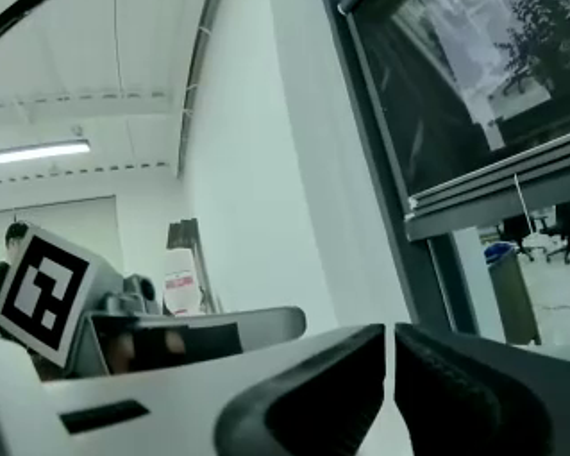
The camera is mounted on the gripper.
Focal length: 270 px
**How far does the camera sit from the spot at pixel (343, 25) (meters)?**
0.792 m.

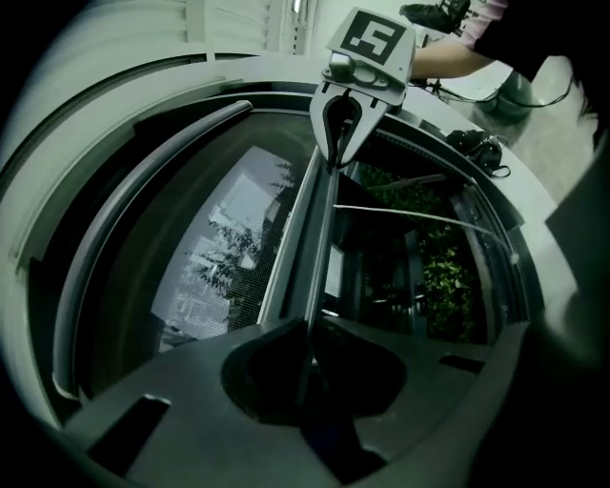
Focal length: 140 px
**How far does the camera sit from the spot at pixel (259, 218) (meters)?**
0.150 m.

